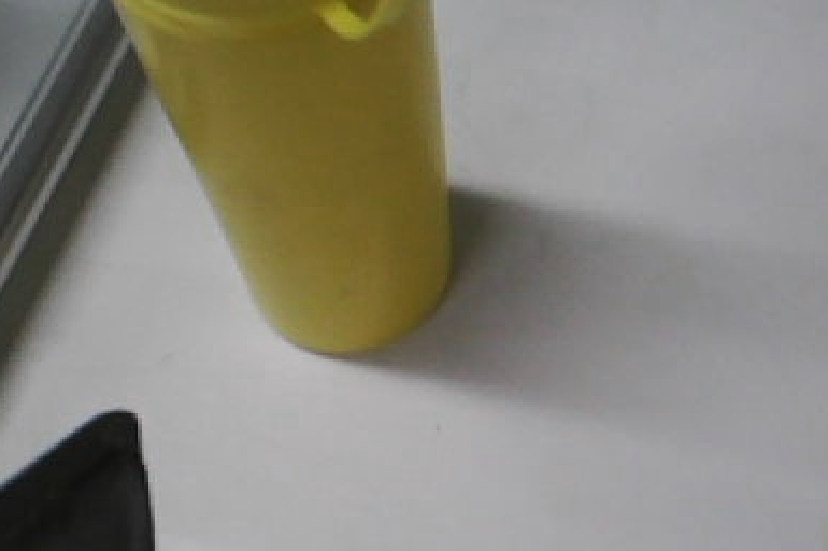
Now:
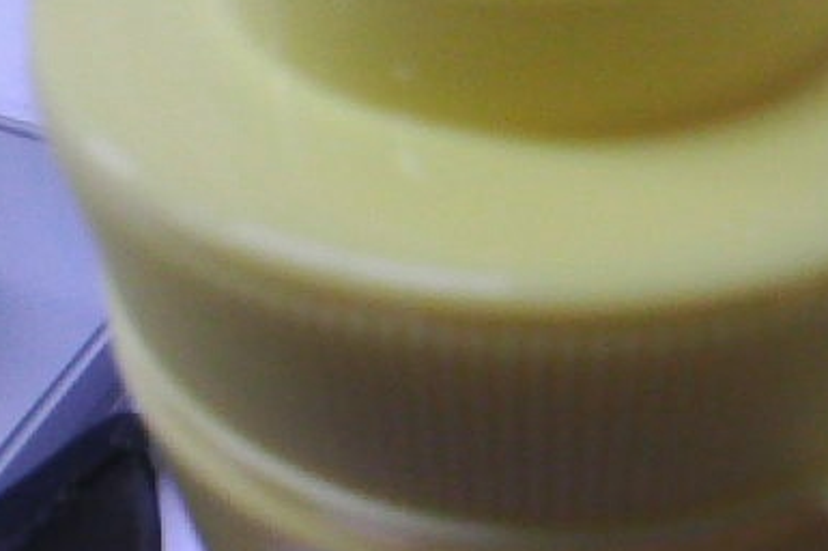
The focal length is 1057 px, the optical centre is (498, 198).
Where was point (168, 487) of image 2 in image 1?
[133, 122]
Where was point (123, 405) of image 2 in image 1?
[95, 71]
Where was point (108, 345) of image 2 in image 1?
[80, 32]
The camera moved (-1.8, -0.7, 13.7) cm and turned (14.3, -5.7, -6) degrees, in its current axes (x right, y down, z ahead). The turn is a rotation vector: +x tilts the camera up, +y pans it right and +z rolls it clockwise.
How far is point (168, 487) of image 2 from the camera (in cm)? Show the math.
Same point in image 1: (133, 122)
Lens distortion: small
Without the rotation = (133, 122) rotated by (-14.3, 5.7, 6) degrees = (241, 354)
Disparity in y = 354 - 487 = -133 px
Pixels from centre = 354 - 198 = 156 px
Depth = (focal length * move down - pixels from centre * move ahead) / disparity = (1057 * (-0.7) - 156 * 13.7) / (-133) = (-739.9 - 2137.2) / (-133) = -2877.1 / (-133) = 21.6 cm
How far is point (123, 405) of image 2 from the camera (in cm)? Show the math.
Same point in image 1: (95, 71)
Lens distortion: small
Without the rotation = (95, 71) rotated by (-14.3, 5.7, 6) degrees = (214, 301)
Disparity in y = 301 - 405 = -104 px
Pixels from centre = 301 - 198 = 103 px
Depth = (focal length * move down - pixels from centre * move ahead) / disparity = (1057 * (-0.7) - 103 * 13.7) / (-104) = (-739.9 - 1411.1) / (-104) = -2151 / (-104) = 20.7 cm
